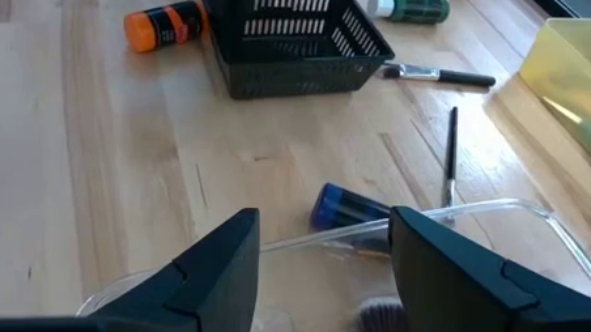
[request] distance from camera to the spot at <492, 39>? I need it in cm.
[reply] ~55.0 centimetres.
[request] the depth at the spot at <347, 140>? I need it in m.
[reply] ~0.375 metres.
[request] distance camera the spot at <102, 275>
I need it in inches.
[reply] ~10.1 inches.
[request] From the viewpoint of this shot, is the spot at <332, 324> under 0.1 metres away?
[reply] No.
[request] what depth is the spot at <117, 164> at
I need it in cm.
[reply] ~30.5 centimetres.
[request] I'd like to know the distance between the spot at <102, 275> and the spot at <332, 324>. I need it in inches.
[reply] ~5.7 inches.
